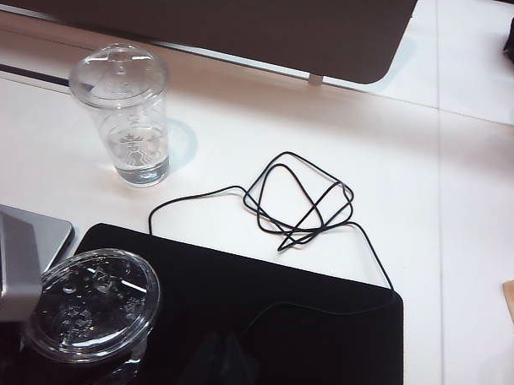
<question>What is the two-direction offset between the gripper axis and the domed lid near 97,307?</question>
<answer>Left by 117 millimetres, then down by 142 millimetres.</answer>
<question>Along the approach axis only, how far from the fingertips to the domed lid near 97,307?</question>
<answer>About 144 millimetres.</answer>
